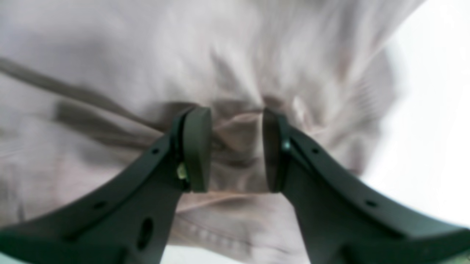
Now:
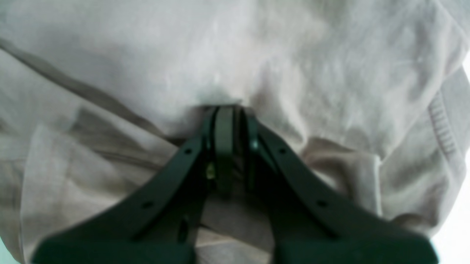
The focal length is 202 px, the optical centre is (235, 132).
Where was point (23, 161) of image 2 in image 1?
out of view
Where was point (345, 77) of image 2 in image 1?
[209, 51]
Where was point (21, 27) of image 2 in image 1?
out of view
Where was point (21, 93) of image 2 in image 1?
out of view
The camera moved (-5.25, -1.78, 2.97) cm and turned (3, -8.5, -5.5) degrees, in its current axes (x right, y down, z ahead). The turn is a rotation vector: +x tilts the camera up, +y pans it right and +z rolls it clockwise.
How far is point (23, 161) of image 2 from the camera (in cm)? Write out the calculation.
Match in image 1: out of view, so can't triangulate
Depth by eye: about 11.2 cm
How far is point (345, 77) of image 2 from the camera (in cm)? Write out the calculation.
Match in image 1: (209, 51)
Lens distortion: small
Corrected for the turn = (209, 51) rotated by (-3, 8.5, 5.5) degrees = (246, 63)
Shift in x = 246 - 345 = -99 px
Pixels from centre = 246 - 235 = 11 px
Depth = (focal length * move right - pixels from centre * move ahead) / shift = (202 * (-5.25) - 11 * 2.97) / (-99) = (-1060.5 - 32.67) / (-99) = -1093.17 / (-99) = 11.0 cm
